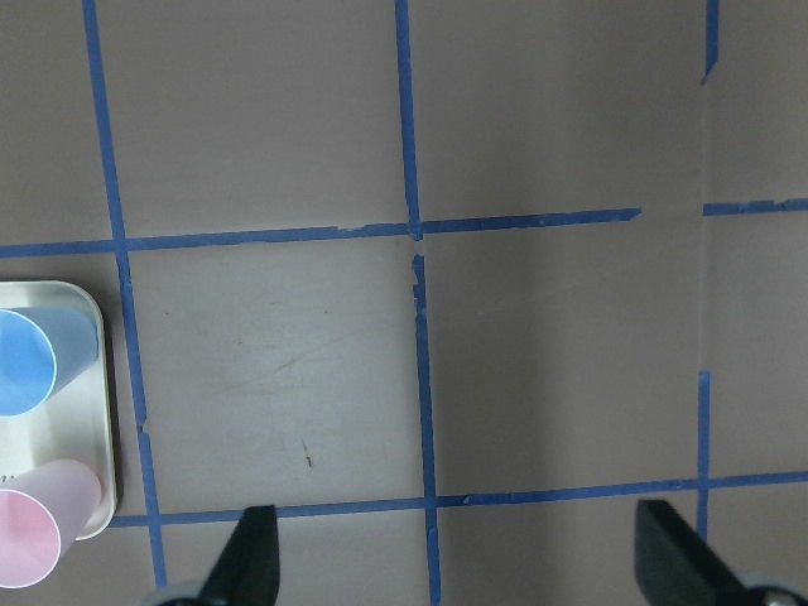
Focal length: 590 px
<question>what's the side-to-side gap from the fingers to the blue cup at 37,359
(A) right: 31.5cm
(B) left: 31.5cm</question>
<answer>(B) left: 31.5cm</answer>
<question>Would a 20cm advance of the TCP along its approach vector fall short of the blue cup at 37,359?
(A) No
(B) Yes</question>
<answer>(B) Yes</answer>
